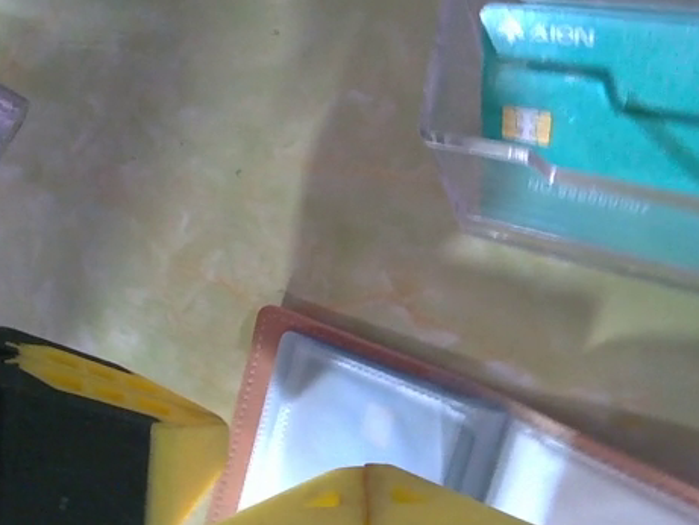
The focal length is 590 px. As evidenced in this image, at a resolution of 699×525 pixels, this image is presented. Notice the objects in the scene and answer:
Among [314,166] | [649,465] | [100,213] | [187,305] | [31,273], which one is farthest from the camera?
[31,273]

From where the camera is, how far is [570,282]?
0.152 m

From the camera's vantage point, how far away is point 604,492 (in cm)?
13.5

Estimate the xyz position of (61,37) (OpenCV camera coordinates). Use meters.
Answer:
(-0.120, -0.094, 0.246)

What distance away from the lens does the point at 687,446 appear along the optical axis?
14.0 cm

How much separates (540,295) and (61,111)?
0.676 ft

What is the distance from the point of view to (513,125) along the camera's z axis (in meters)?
0.132

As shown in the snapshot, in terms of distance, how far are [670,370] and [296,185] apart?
4.69 inches

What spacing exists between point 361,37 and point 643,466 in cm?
14.1

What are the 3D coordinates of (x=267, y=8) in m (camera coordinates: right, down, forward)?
(-0.027, -0.085, 0.197)

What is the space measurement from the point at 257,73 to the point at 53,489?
0.452 ft

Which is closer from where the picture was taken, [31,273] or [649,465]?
[649,465]

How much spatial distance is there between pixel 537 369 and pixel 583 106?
0.070m

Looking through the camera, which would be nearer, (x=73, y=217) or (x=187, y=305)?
(x=187, y=305)

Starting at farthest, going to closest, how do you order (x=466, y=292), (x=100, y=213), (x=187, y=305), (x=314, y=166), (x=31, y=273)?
(x=31, y=273), (x=100, y=213), (x=187, y=305), (x=314, y=166), (x=466, y=292)

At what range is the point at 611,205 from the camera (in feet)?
0.439

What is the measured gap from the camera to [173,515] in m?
0.150

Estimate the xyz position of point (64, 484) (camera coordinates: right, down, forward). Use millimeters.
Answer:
(-64, 50, 132)

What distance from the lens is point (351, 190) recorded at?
0.599 feet

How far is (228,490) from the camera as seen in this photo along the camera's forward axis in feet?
0.644

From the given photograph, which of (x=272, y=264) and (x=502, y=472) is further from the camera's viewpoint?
(x=272, y=264)

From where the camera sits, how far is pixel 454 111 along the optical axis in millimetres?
166

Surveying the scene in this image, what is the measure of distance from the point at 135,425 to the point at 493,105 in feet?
0.365
